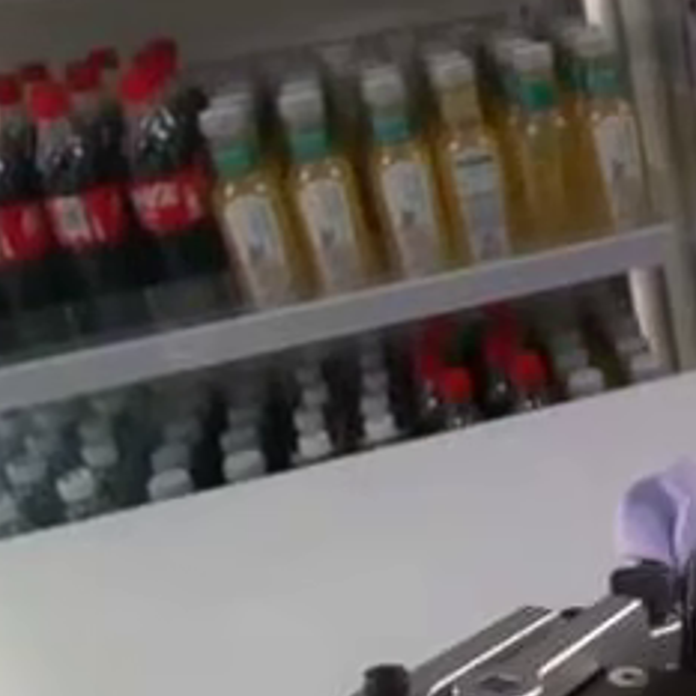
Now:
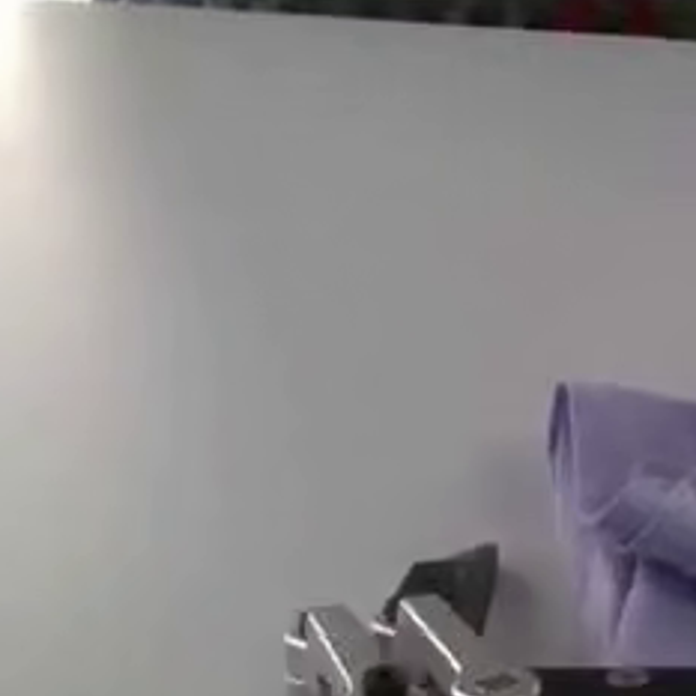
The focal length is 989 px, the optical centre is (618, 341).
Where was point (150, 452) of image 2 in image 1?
out of view
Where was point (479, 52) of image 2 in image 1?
[351, 498]
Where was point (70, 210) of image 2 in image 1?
out of view
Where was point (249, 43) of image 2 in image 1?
[56, 582]
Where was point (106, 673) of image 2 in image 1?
out of view
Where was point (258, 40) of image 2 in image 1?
[68, 573]
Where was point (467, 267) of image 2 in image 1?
out of view
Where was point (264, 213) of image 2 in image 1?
out of view
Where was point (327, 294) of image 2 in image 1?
out of view
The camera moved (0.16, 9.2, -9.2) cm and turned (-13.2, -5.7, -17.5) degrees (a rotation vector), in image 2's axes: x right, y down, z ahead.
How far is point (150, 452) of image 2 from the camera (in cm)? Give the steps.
Same point in image 1: out of view, so can't triangulate
Depth: about 26.3 cm
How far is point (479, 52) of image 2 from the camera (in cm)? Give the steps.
Same point in image 1: (351, 498)
Lens distortion: small
Without the rotation = (351, 498) rotated by (13.2, 5.7, 17.5) degrees = (454, 200)
Disparity in y = 200 - 52 = 148 px
Pixels from centre = 200 - 341 = -141 px
Depth = (focal length * move down - pixels from centre * move ahead) / disparity = (989 * 9.2 - (-141) * (-9.2)) / 148 = (9098.8 - 1297.2) / 148 = 7801.6 / 148 = 52.7 cm
